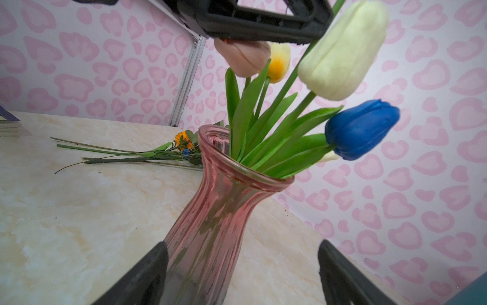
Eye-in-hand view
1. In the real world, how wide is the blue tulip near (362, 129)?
The physical width of the blue tulip near (362, 129) comes out to 0.028 m.
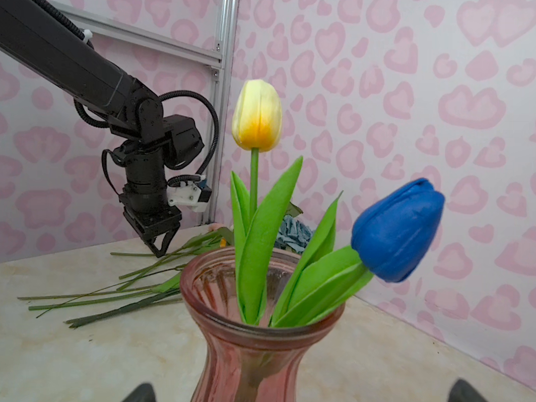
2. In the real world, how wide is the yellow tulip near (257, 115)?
The physical width of the yellow tulip near (257, 115) comes out to 0.031 m.
